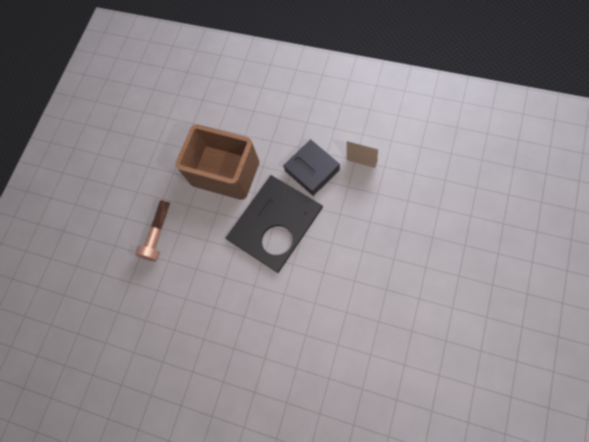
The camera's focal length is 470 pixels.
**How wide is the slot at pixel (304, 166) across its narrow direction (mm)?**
13 mm.

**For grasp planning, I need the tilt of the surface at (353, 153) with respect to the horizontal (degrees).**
90°.

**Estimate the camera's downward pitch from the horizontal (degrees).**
71°.

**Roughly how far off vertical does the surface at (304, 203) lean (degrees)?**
90°.

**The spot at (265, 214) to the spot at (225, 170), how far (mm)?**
111 mm.

